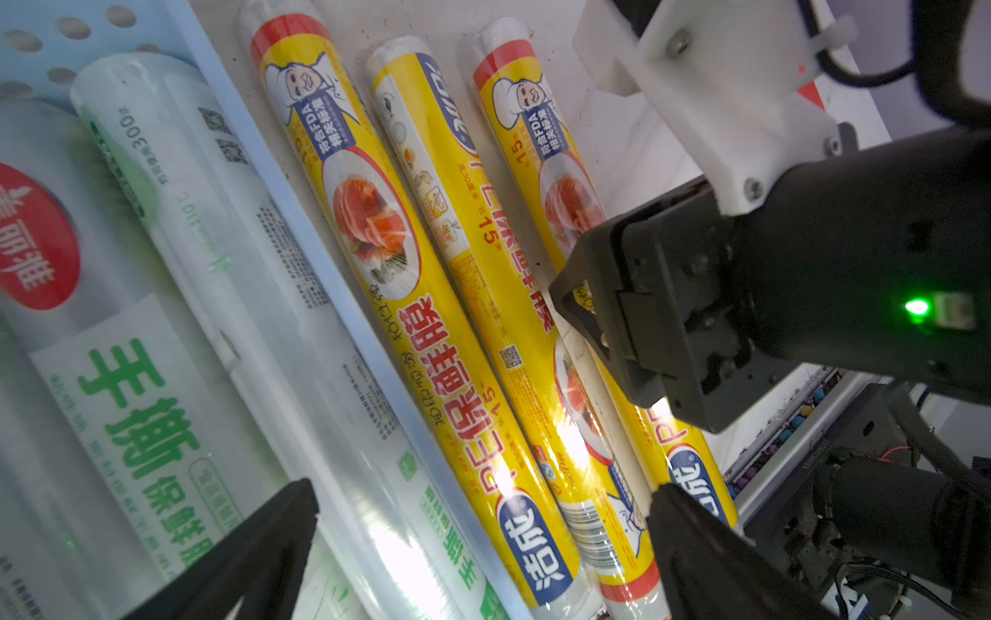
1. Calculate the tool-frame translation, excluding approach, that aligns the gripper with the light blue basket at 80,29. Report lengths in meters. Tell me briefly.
Move 0.145 metres left and 0.114 metres up.
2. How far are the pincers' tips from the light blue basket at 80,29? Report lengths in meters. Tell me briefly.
Around 0.205 metres to the light blue basket at 80,29.
